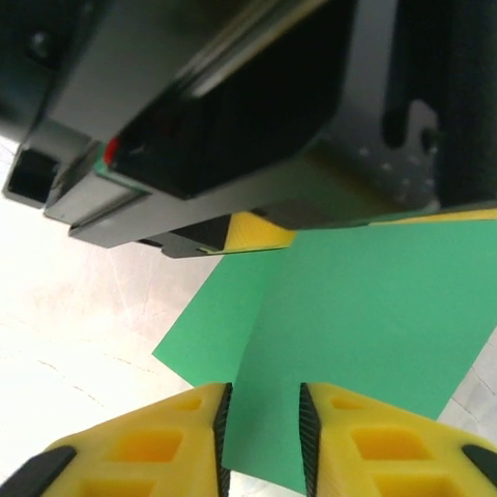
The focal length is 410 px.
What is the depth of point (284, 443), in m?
0.136
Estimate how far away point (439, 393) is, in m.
0.144
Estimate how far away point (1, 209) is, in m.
0.165
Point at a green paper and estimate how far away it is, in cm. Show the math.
Location: (383, 313)
Edge pixels: (279, 267), (461, 379)
Size in the image = √((461 - 279)² + (379 - 267)²) = 214 px
Physical size ≈ 7.7 cm
Depth = focal length × physical size / size in the image = 410 × 7.7 / 214 = 14.8 cm
